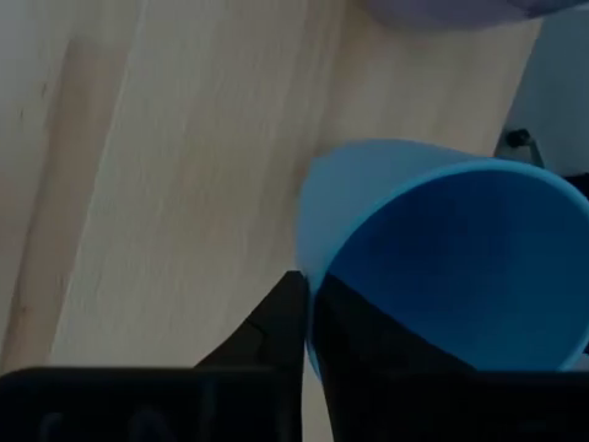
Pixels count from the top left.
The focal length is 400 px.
Q: move needed by the fingertips to reach the light-blue cup at x=460, y=235, gripper frame
Give it in inches. Just the number. Use signs: + is right and down and forward.
A: [2.3, -0.1, 1.5]
